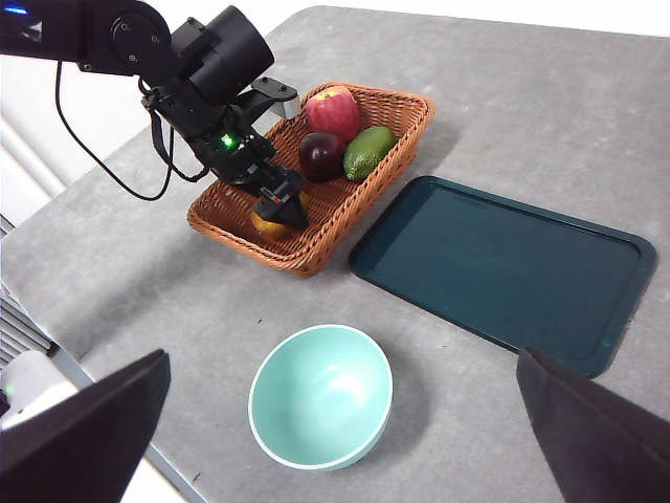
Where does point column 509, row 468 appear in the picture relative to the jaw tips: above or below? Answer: In the picture, point column 509, row 468 is below the jaw tips.
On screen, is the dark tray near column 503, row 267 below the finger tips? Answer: No.
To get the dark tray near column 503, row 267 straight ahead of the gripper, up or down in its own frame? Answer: To aim directly at the dark tray near column 503, row 267, the end effector must shift, in its own frame, down.
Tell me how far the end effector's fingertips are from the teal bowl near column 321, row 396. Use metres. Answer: Distance from the claw tips to the teal bowl near column 321, row 396 is estimated at 0.325 metres.
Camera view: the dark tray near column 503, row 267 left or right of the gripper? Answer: To reach the dark tray near column 503, row 267, the hand has to go right.
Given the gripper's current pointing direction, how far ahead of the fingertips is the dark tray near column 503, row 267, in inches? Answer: The fingertips would come level with the dark tray near column 503, row 267 after a forward move of 12.9 inches.
